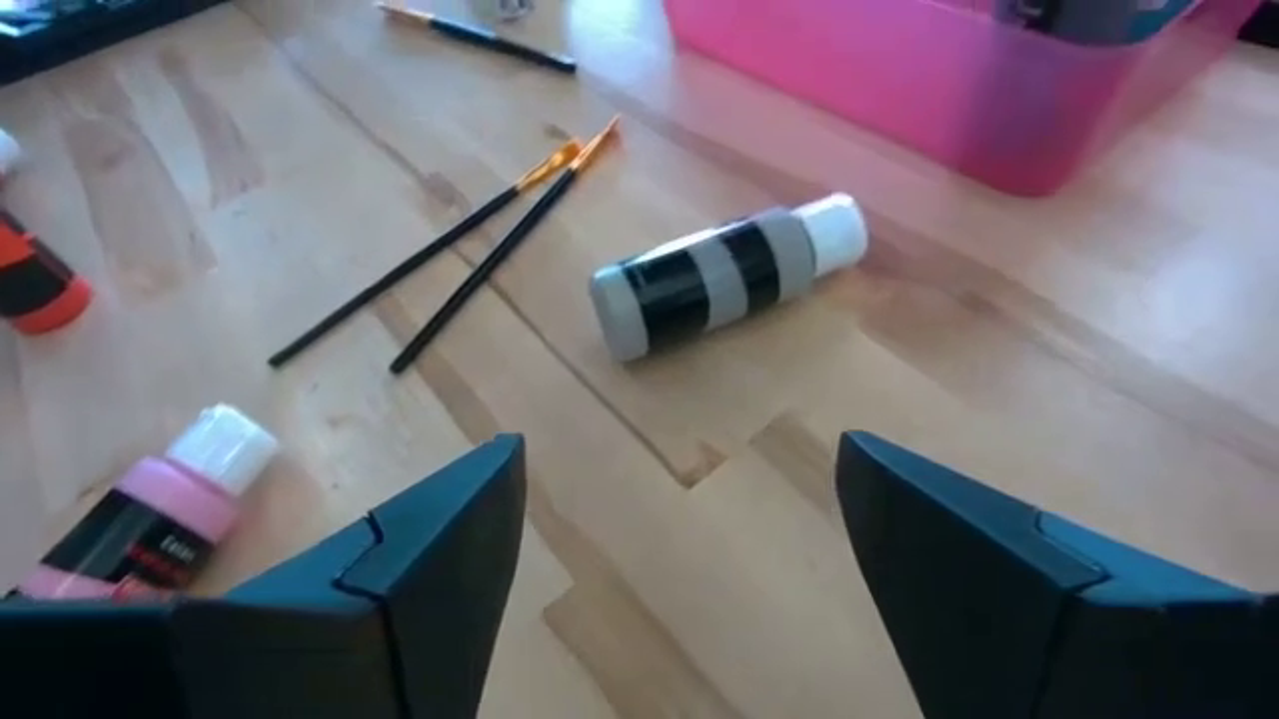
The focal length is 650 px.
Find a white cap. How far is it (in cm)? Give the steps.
Position in the image: (224, 448)
Endpoints: (192, 426), (256, 474)
Size in pixels = √((256 − 192)² + (474 − 426)²) = 80 px
Real size ≈ 2.5 cm
Depth = focal length × real size / size in pixels = 650 × 2.5 / 80 = 20.3 cm
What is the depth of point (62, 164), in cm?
38.4
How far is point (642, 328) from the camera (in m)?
0.218
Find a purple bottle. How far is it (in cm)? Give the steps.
Position in the image: (134, 550)
Endpoints: (115, 486), (199, 566)
Size in pixels = √((199 − 115)² + (566 − 486)²) = 116 px
Real size ≈ 3.4 cm
Depth = focal length × real size / size in pixels = 650 × 3.4 / 116 = 19.1 cm
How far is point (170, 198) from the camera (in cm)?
34.7
